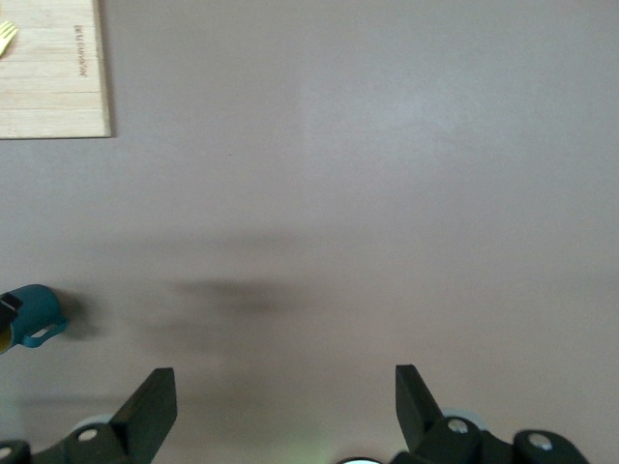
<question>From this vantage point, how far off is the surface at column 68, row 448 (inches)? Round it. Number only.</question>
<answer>4</answer>
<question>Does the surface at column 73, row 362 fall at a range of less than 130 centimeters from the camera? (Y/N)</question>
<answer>Y</answer>
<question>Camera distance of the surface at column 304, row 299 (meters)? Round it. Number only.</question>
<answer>0.61</answer>
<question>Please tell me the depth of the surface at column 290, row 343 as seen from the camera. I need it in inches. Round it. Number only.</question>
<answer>25</answer>
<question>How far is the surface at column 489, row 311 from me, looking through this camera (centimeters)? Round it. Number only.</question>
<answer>60</answer>
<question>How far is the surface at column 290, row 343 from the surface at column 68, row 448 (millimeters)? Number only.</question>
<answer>543</answer>
